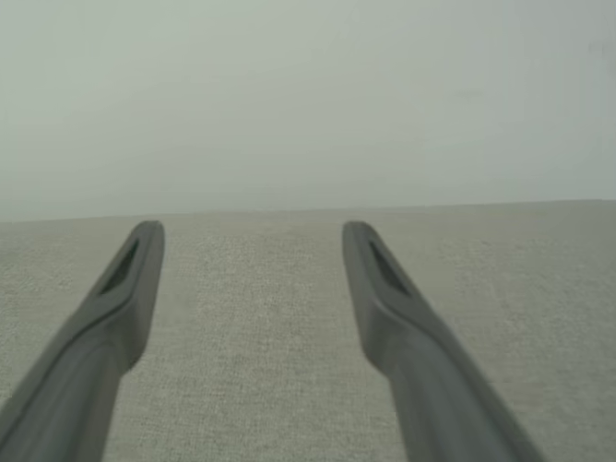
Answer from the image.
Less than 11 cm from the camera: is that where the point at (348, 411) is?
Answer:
no
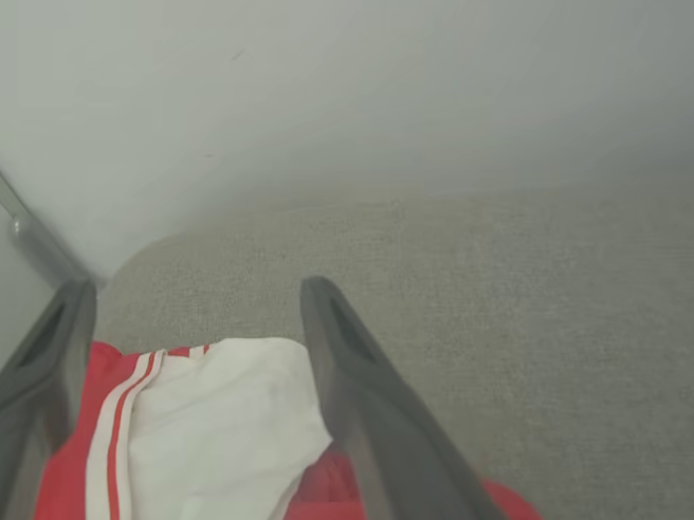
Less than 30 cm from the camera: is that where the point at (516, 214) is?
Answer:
no
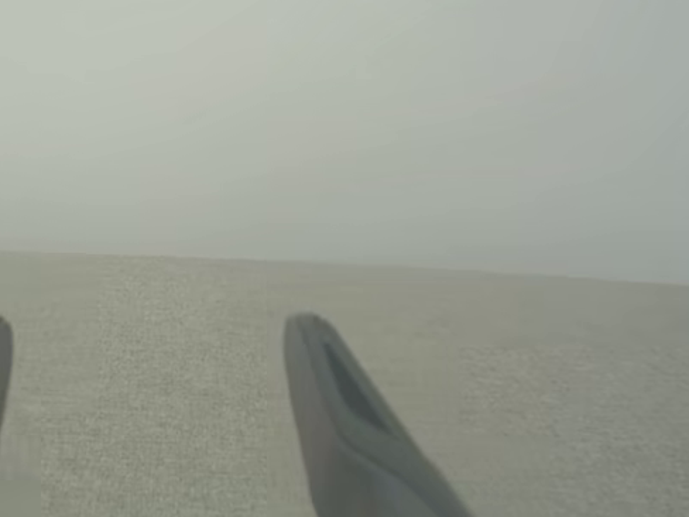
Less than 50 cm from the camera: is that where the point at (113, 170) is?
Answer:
no
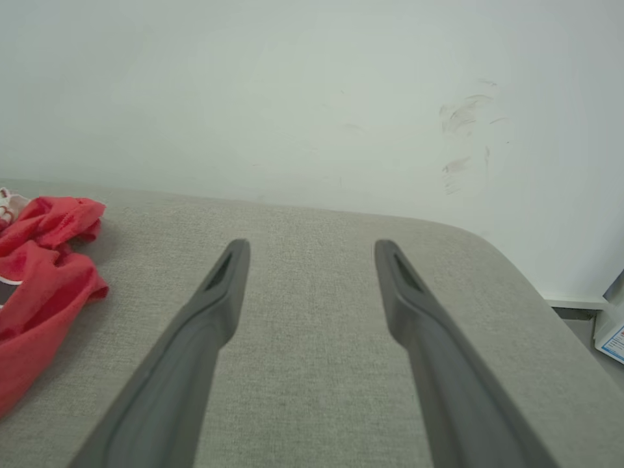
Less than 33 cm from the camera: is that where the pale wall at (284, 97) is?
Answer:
no
